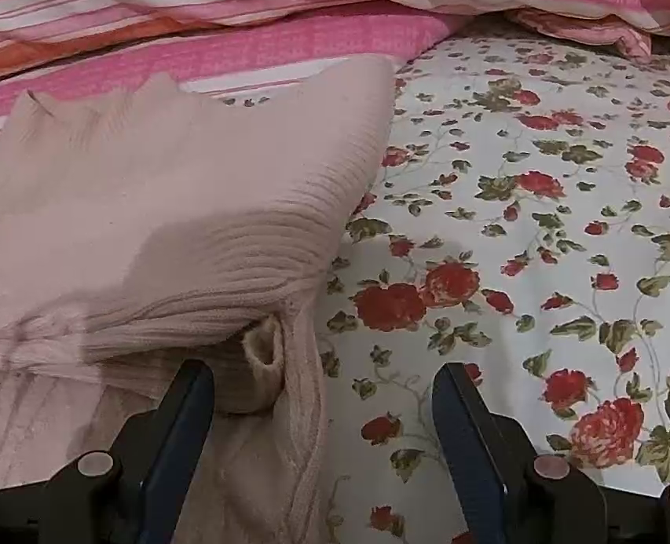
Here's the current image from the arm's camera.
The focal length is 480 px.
Say whether point (x=27, y=512) sits closer to the lens than point (x=78, y=55) does. yes
Camera-to-point (x=369, y=400) range? 12.9 centimeters
In this photo, does point (x=8, y=45) lie less than 75 centimeters from the point the shot was taken from? yes
Please determine how far apart point (x=406, y=279) and point (x=369, y=400) are. 5.2 centimeters
Point (x=77, y=137) is less than 40 centimeters from camera, true? yes
Judging from the image, how far is point (x=27, y=67) from point (x=78, y=55)? 6.2 centimeters
Report the depth value at point (x=27, y=67). 36.2 centimeters
